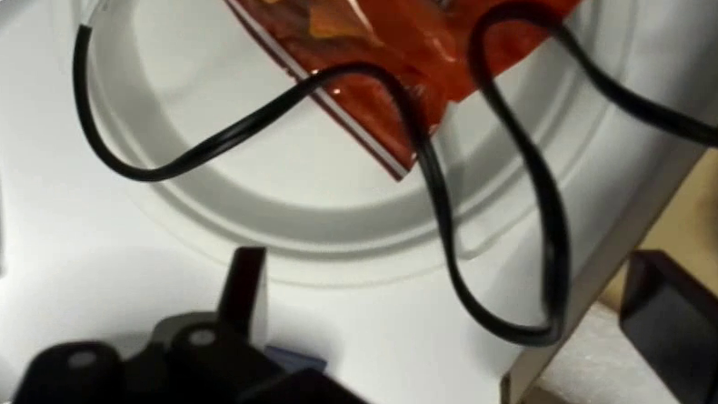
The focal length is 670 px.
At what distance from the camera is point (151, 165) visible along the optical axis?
0.274 meters

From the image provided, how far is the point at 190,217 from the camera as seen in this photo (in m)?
0.270

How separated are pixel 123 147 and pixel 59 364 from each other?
0.608 feet

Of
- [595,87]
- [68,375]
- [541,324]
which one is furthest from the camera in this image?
[541,324]

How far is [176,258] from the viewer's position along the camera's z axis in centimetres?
29.0

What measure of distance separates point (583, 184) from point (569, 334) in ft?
0.185

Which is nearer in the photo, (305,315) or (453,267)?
(453,267)

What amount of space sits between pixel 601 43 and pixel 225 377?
0.186 metres

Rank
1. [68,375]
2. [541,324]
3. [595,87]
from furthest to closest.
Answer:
[541,324]
[595,87]
[68,375]

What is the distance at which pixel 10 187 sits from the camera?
30.0cm

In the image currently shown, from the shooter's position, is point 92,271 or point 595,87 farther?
point 92,271

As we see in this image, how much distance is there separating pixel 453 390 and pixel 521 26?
5.77 inches

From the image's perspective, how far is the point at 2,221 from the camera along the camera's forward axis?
0.303 metres

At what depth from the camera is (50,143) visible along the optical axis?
0.292 metres

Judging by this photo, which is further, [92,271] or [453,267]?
[92,271]

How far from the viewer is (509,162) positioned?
24.7 cm

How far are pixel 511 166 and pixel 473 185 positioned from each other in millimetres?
15

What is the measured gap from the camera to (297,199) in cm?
27.3

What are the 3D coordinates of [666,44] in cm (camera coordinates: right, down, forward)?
(10.9, -5.6, 24.4)

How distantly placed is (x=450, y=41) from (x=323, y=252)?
0.319 feet

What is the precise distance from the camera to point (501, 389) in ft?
0.875

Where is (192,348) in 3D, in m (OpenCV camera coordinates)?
(-0.028, 0.024, 0.110)

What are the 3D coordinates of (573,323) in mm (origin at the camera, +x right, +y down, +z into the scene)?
(75, 43, 239)
